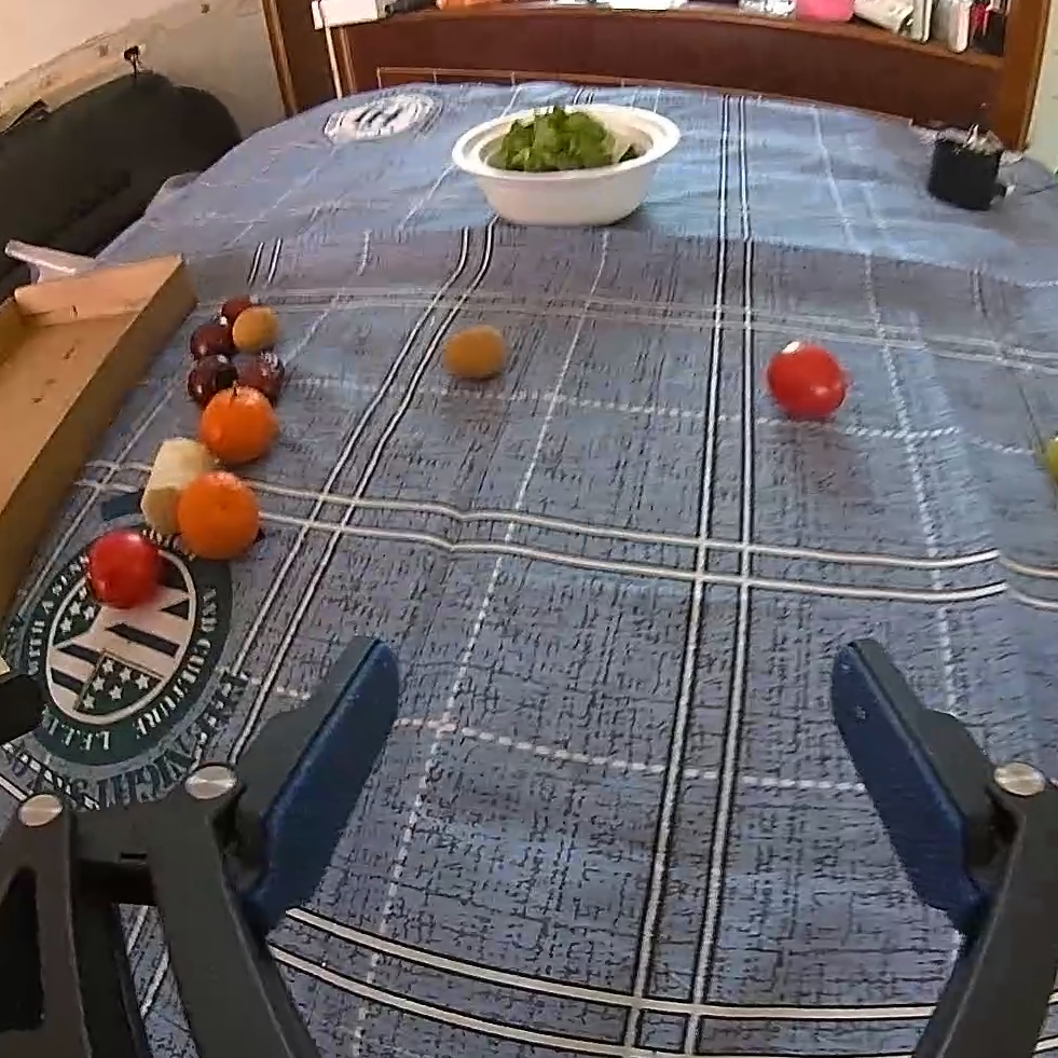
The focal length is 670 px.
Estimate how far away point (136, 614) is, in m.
0.21
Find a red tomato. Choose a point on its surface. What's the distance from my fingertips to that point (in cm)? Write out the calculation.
Where the fingertips would meet: pixel (618, 650), depth ≈ 12.9 cm
Red tomato: pixel (809, 384), depth ≈ 26.6 cm
Forward = object depth − fingertip depth = 26.6 − 12.9 = 13.7 cm
Right of the fingertips ≈ 8.0 cm
Down from the fingertips ≈ -7.1 cm
Straight-line distance = √(forward² + right² + down²) = √(13.7² + 8.0² + (-7.1)²) = 17.4 cm
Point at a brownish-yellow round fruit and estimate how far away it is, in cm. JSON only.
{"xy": [473, 355], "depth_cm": 29.4}
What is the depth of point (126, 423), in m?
0.30
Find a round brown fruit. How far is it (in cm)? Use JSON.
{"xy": [209, 374], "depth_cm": 29.2}
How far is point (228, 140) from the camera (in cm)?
115.0
